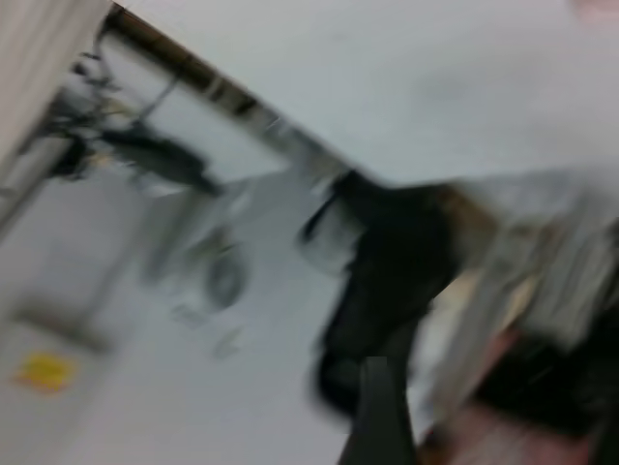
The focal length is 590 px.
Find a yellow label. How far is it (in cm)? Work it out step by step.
Location: (48, 373)
Edge pixels: (24, 363), (70, 382)
Size in the image = sqrt((70 - 24)^2 + (382 - 363)^2) = 50 px
Physical size: about 18.2 cm
Depth = focal length * physical size / size in the image = 590 * 18.2 / 50 = 214.8 cm
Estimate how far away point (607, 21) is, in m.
0.35
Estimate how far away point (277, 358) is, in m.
2.70
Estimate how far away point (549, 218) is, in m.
1.35
